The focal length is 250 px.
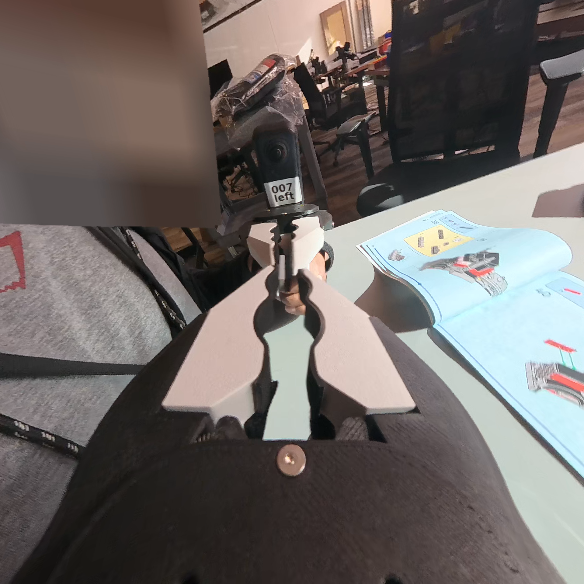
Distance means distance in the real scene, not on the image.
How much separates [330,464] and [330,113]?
348.5cm

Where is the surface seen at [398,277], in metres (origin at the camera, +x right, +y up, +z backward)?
(0.120, 0.016, -0.277)

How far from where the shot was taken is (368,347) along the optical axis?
0.083 m

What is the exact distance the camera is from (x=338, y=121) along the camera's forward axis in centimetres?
287.3

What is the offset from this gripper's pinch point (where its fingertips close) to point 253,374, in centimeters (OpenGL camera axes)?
(-1.0, -3.9, 8.1)

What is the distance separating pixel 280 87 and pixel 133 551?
1712 millimetres

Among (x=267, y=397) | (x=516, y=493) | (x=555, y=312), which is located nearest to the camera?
(x=267, y=397)

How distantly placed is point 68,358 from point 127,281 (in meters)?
0.070

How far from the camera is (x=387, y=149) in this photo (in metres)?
2.821

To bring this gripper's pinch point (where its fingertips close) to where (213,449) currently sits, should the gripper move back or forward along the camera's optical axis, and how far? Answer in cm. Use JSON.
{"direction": "back", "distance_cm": 10.1}

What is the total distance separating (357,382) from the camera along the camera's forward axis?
7.1 centimetres

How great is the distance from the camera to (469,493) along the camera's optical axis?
0.050 meters

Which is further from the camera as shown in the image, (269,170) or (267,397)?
(269,170)

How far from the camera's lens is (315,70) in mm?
3900

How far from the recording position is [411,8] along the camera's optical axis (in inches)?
35.46

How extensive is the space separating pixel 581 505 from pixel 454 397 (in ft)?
0.531

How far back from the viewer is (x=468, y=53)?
0.862 m

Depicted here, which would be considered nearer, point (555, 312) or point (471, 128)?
point (555, 312)

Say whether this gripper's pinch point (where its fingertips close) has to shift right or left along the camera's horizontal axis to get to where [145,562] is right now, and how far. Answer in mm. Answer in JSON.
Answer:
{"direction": "left", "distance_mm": 21}

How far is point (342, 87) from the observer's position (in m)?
2.856

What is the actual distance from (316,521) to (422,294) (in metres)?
0.230

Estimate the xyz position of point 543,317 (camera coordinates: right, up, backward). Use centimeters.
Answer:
(21.4, -2.2, -20.9)

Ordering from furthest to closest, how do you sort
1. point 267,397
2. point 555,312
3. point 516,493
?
1. point 555,312
2. point 516,493
3. point 267,397

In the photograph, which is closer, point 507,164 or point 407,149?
point 507,164

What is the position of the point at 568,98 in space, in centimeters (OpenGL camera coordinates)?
(239.1, 167.7, -212.2)

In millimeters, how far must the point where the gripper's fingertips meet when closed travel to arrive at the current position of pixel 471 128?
1260

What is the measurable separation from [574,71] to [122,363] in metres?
1.050
